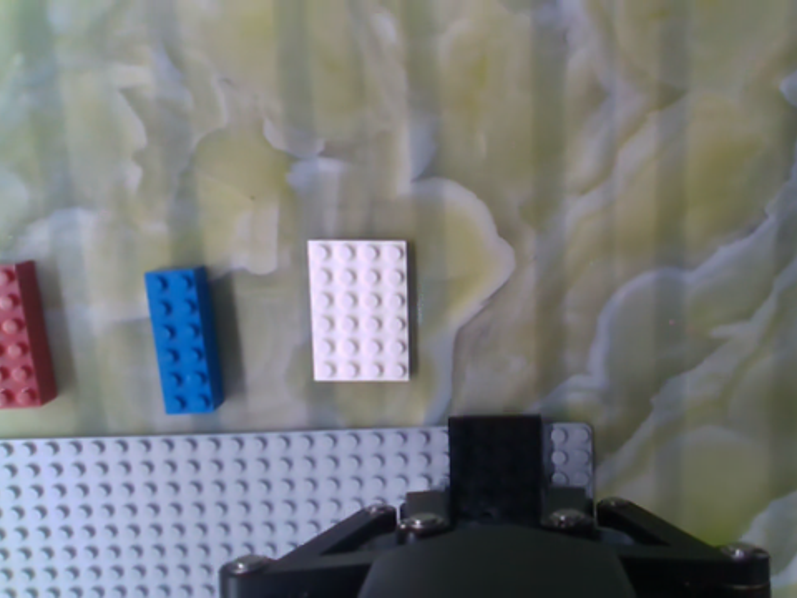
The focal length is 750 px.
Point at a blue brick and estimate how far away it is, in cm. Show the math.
Position in the image: (176, 288)
Edge pixels: (175, 270), (197, 412)
Span in pixels = sqrt((197 - 175)**2 + (412 - 270)**2) = 144 px
True span ~ 4.7 cm
Distance from the camera = focal length * true span / span in pixels = 750 * 4.7 / 144 = 24.5 cm
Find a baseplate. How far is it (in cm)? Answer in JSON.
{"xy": [113, 515], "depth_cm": 26.4}
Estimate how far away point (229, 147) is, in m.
0.241
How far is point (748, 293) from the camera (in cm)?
25.1
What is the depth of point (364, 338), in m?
0.249
